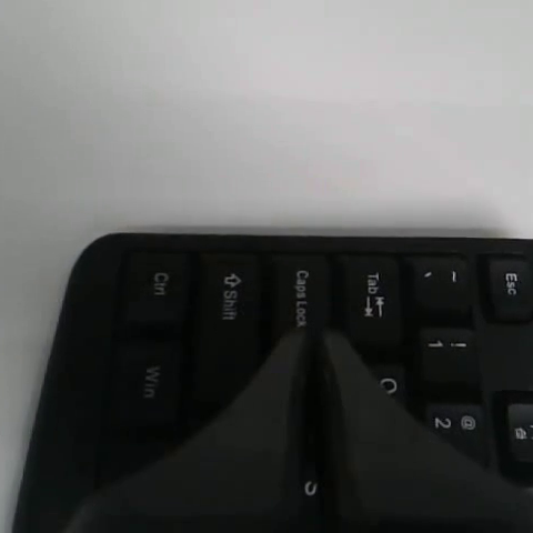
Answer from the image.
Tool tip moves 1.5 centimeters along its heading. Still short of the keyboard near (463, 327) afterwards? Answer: yes
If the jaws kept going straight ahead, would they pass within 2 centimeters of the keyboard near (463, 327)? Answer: no
